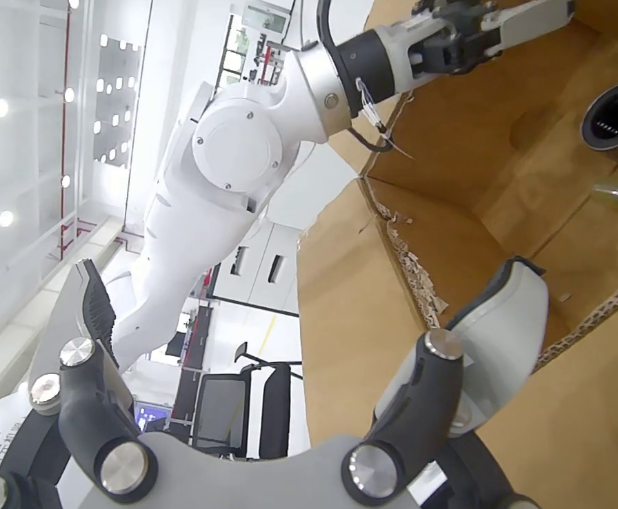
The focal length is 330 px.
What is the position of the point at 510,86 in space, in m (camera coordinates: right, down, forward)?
(0.203, -0.167, 0.352)

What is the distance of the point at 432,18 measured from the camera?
24.8cm

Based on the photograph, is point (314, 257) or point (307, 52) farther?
point (314, 257)

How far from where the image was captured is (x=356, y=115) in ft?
0.915

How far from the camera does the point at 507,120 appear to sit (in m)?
0.375

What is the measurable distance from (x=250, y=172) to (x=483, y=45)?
19.2 cm

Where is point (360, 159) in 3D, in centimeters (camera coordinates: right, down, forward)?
(5.8, -10.5, 39.8)

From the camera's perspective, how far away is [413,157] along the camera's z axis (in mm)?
387

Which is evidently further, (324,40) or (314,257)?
(314,257)

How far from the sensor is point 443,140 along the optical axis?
1.246 ft

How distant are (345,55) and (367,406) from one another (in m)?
0.262

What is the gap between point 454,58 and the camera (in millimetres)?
239

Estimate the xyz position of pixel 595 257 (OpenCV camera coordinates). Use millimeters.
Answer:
(242, 4, 316)

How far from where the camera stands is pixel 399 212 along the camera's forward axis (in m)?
0.363

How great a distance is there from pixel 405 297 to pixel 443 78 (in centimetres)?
22.6

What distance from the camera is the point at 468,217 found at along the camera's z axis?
0.426 metres

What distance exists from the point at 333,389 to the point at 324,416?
0.021 m

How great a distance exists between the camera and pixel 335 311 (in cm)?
32.6

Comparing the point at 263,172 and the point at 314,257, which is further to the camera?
the point at 314,257

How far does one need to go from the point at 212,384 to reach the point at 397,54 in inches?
75.32

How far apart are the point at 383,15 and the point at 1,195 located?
5160 millimetres
